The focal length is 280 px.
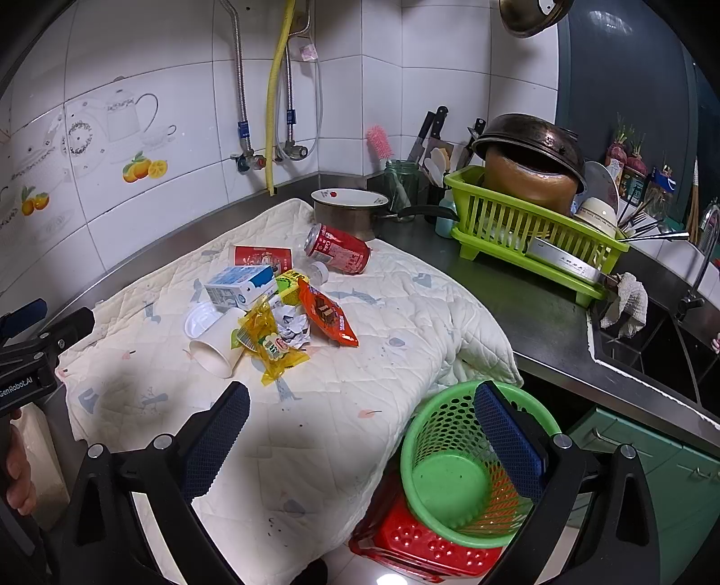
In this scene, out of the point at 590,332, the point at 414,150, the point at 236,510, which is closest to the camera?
the point at 236,510

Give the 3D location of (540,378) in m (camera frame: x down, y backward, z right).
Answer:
(0.121, -0.378, 0.302)

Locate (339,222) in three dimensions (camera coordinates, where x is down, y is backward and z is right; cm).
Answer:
(-18.5, -60.0, -4.3)

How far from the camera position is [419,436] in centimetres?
38.4

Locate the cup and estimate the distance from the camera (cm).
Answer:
(218, 344), 31.6 cm

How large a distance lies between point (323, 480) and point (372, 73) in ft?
2.823

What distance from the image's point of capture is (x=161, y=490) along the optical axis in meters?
0.045

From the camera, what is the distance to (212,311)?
1.460ft

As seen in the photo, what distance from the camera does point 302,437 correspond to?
28.4cm

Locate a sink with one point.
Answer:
[653, 342]

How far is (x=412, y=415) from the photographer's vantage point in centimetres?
35.8

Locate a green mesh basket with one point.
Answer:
[455, 468]

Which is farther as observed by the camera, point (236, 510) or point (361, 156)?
point (361, 156)

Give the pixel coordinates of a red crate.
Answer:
(419, 545)

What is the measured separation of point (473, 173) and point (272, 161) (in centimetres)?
52.9

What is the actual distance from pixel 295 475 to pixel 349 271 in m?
0.362

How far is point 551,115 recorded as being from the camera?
1.599 feet

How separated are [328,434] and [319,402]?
45mm

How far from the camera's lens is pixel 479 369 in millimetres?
437

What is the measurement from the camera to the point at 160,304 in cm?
45.8

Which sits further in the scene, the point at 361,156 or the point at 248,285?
the point at 361,156
